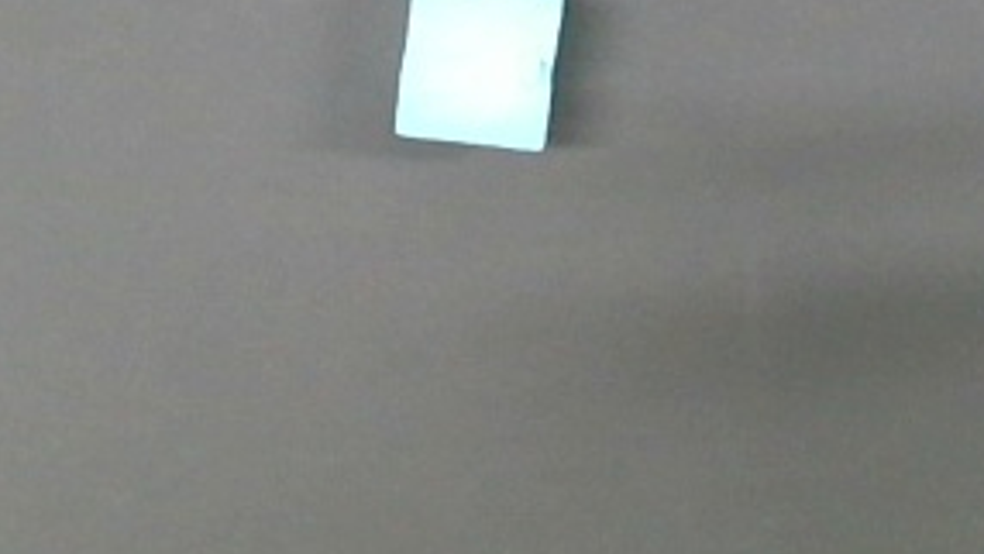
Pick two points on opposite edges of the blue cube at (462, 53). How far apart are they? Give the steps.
Physical span ≈ 5.8 cm
Endpoints: (404, 46), (554, 66)
Span in pixels = √((554 - 404)² + (66 - 46)²) = 151 px
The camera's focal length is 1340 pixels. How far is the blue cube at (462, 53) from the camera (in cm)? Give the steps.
Depth = focal length · physical span / span in pixels = 1340 · 5.8 / 151 = 51.5 cm
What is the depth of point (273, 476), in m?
0.619
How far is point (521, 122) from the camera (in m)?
0.521
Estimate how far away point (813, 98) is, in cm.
57.1
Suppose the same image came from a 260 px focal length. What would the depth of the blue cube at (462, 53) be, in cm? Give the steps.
Depth = focal length · physical span / span in pixels = 260 · 5.8 / 151 = 10.0 cm
